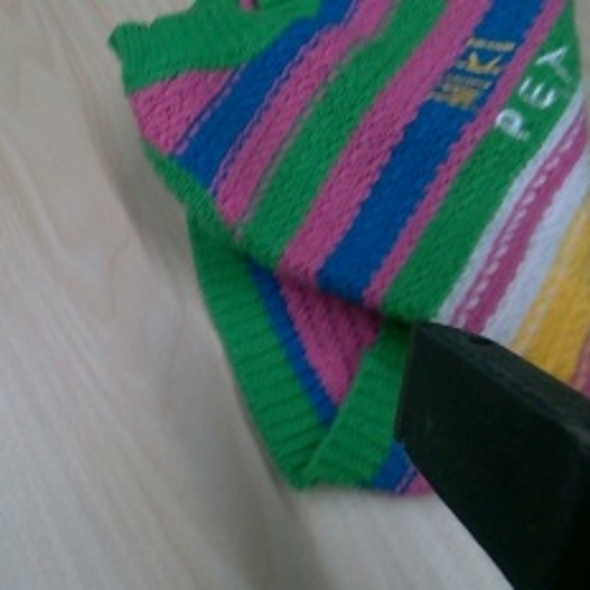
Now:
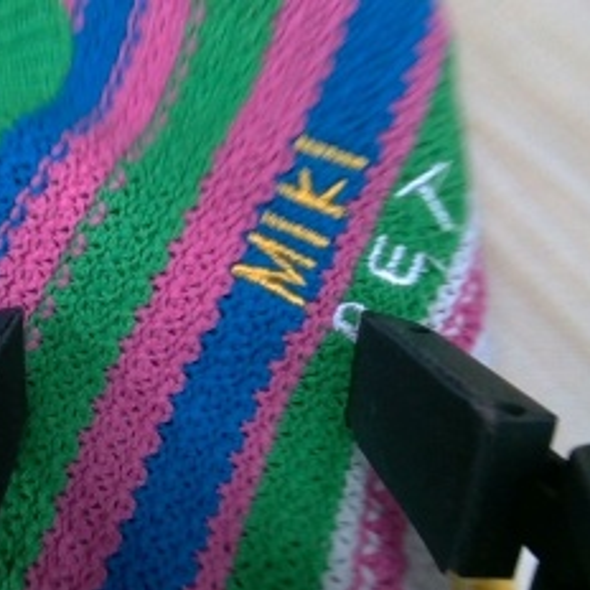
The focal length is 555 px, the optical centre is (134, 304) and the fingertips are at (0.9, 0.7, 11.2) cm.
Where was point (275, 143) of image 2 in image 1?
[454, 42]
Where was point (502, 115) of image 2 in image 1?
out of view
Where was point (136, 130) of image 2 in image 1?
[368, 28]
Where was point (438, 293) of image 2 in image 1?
[564, 113]
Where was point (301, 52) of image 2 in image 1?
[470, 2]
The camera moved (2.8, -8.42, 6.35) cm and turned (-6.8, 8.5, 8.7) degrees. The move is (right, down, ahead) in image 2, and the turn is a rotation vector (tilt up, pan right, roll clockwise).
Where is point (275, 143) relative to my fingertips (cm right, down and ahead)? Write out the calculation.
In image 1: (454, 42)
Lens distortion: small
With the camera's turn undone = (454, 42) rotated by (6.8, -8.5, -8.7) degrees = (323, -63)
Parallax in y = -63 - 143 = -206 px
Pixels from centre = -63 - 304 = -367 px
Depth = (focal length * move down - pixels from centre * move ahead) / parallax = (555 * (-8.42) - (-367) * 6.35) / (-206) = (-4673.1 - (-2330.45)) / (-206) = -2342.65 / (-206) = 11.4 cm
Right of the camera = (x - centre x) * depth / focal length = (275 - 134) * 11.4 / 555 = 2.9 cm
Down from the camera = (y - centre y) * depth / focal length = (143 - 304) * 11.4 / 555 = -3.3 cm
Offset = (right, down, depth) - fingertips = (2.9, -3.3, 11.4) - (0.9, 0.7, 11.2) = (2.0, -4.0, 0.2) cm
If I closed now, would that point be between the fingertips? no
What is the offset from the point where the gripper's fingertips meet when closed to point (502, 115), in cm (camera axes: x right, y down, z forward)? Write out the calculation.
In image 1: out of view, so can't triangulate
Depth by eye ~ 13.0 cm
Right of the camera = (x - centre x) * depth / focal length = (502 - 134) * 13.0 / 555 = 8.6 cm
Down from the camera = (y - centre y) * depth / focal length = (115 - 304) * 13.0 / 555 = -4.4 cm
Offset = (right, down, depth) - fingertips = (8.6, -4.4, 13.0) - (0.9, 0.7, 11.2) = (7.7, -5.1, 1.8) cm
If I closed now, would that point be between the fingertips? no
